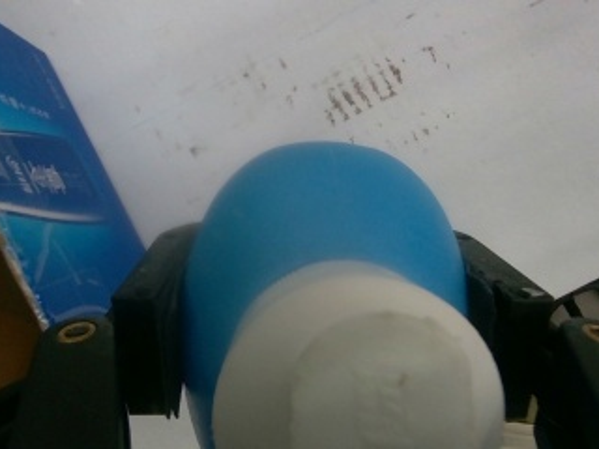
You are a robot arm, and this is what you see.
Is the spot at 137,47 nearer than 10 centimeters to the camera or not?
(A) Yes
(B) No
B
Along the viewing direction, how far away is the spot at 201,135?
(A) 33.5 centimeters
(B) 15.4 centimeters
A
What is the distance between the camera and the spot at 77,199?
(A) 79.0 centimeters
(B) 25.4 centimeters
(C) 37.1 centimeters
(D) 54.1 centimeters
B
